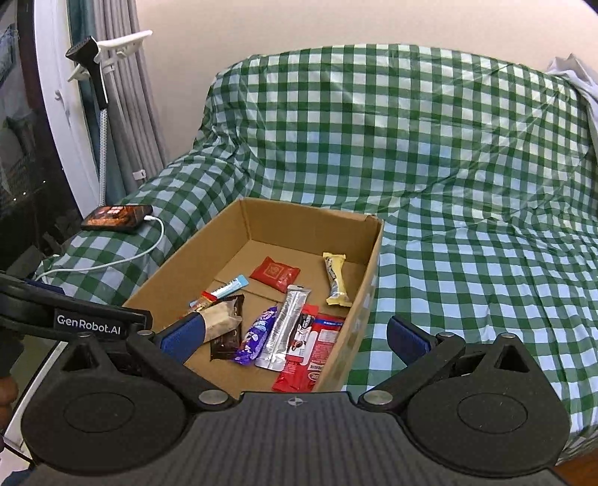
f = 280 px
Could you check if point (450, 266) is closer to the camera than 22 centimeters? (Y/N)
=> N.
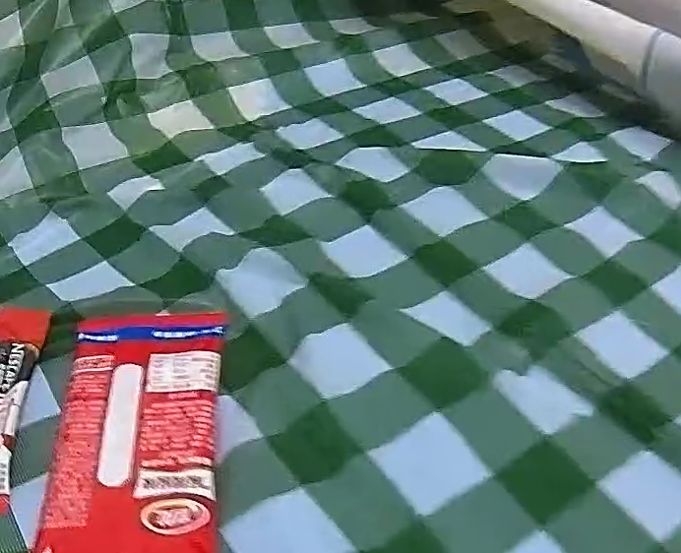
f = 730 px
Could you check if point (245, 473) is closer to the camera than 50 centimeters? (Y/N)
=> Y.
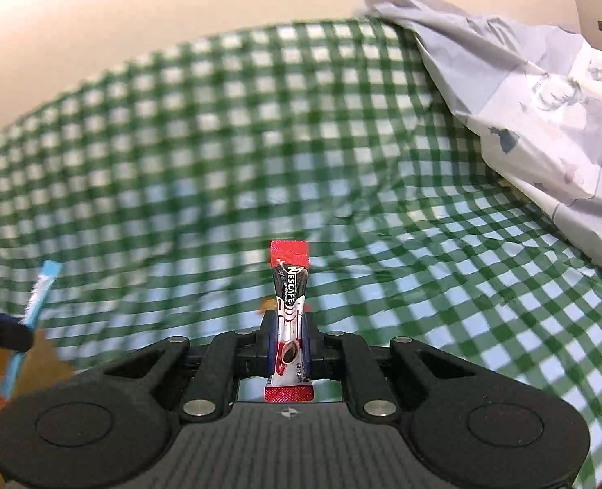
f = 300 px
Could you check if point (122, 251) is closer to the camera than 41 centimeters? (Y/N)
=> N.
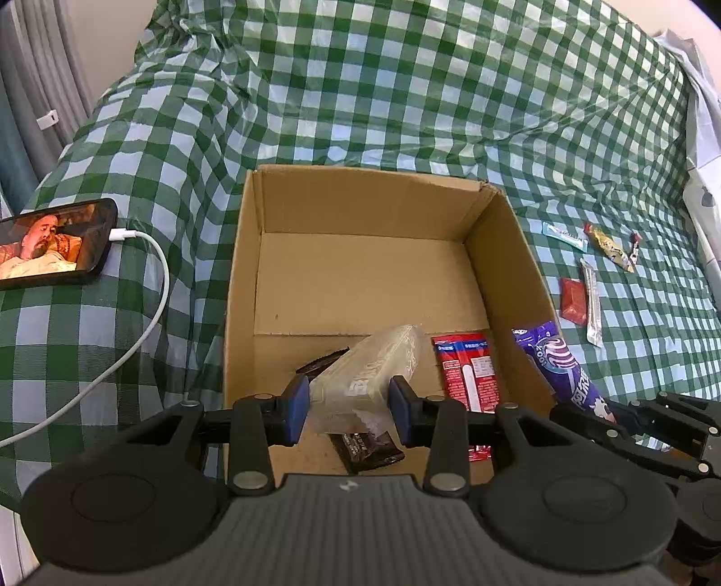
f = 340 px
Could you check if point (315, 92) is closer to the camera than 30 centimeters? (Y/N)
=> N.
